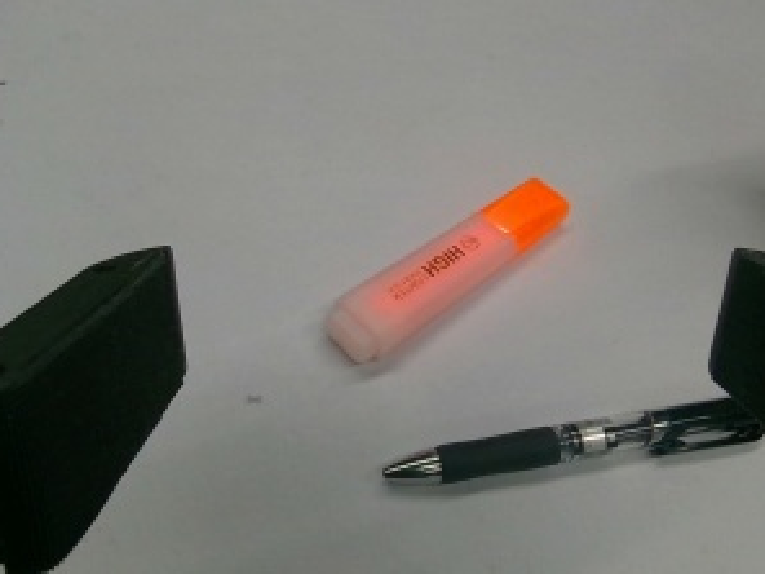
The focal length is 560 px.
- will need to grip the orange highlighter near (x=450, y=270), how wide is it
Measure in centimetres. Answer in JSON.
- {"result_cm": 2.3}
- Seen from the camera, which is farther off, the black pen near (x=575, y=443) or the orange highlighter near (x=450, y=270)? Answer in JSON.
- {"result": "orange highlighter"}
